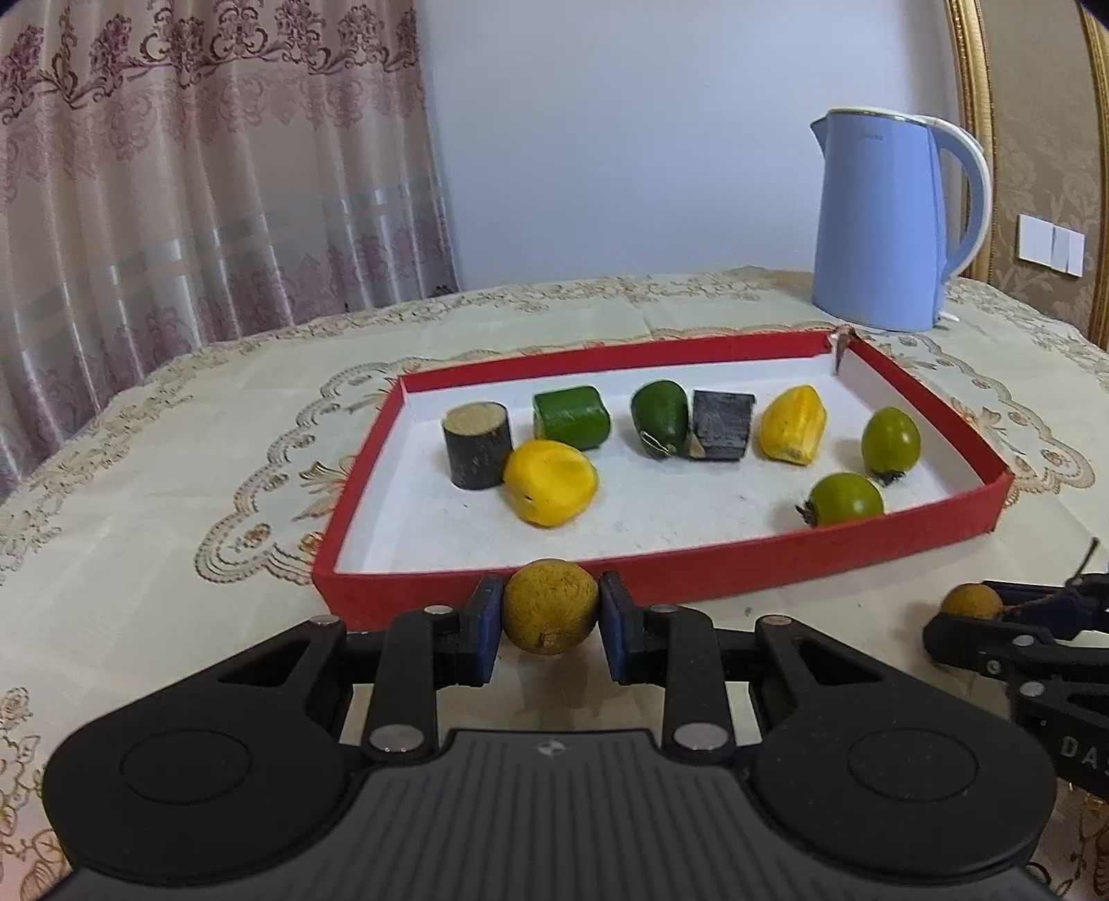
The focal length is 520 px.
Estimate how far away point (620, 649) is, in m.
0.098
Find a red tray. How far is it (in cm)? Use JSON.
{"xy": [665, 571], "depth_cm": 17.5}
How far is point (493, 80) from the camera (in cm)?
104.0
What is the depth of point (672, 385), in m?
0.279
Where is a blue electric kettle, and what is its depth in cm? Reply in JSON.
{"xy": [886, 222], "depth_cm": 39.8}
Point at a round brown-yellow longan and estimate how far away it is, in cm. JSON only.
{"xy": [550, 605], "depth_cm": 13.1}
